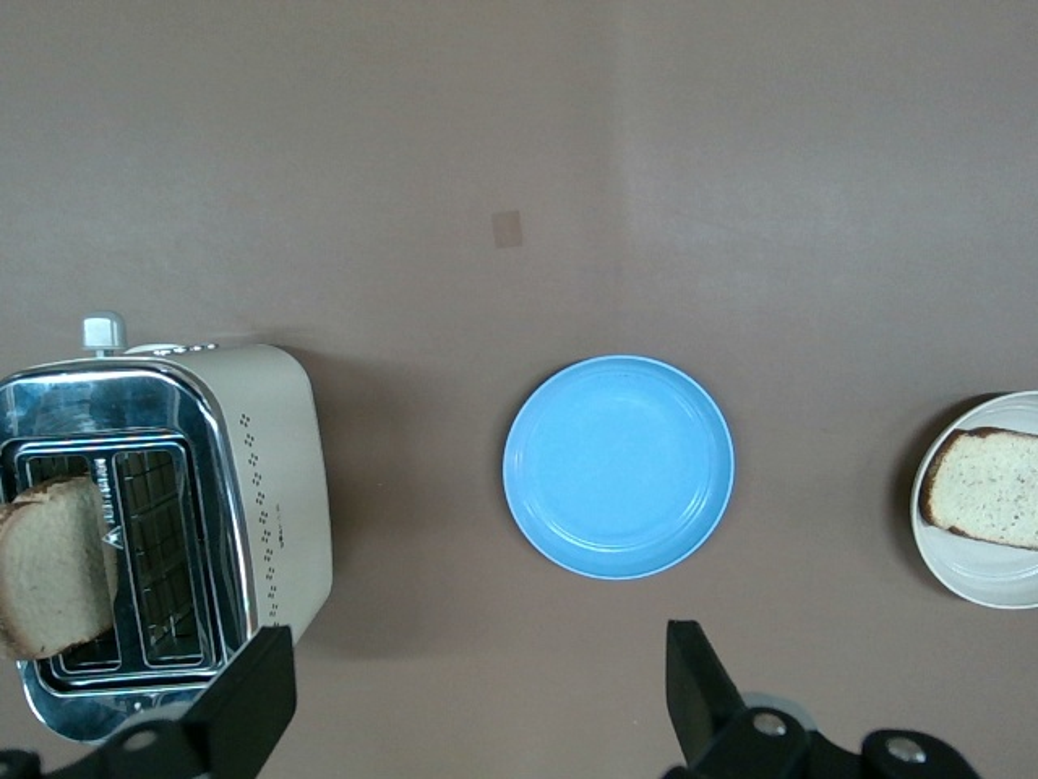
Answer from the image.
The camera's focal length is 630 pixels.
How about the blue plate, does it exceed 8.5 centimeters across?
yes

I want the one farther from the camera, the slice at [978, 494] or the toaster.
the slice

